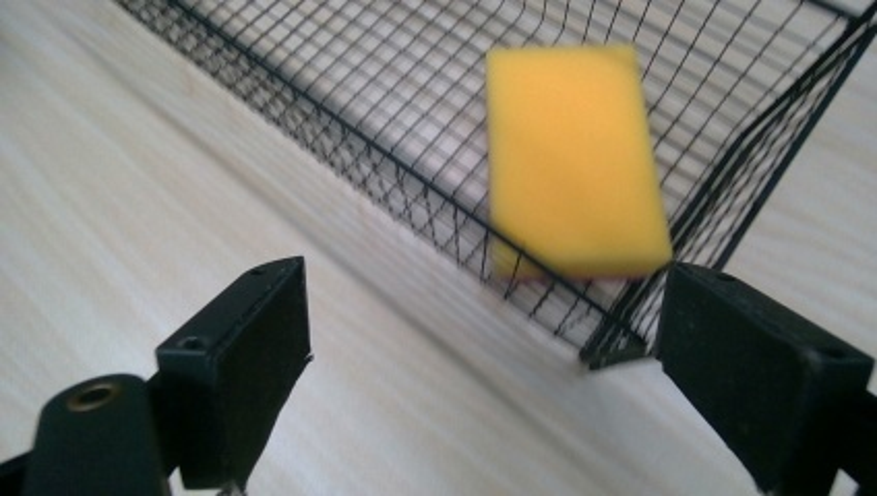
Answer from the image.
Query: Is the yellow sponge seen at column 578, row 162's width under 30 mm?
Result: no
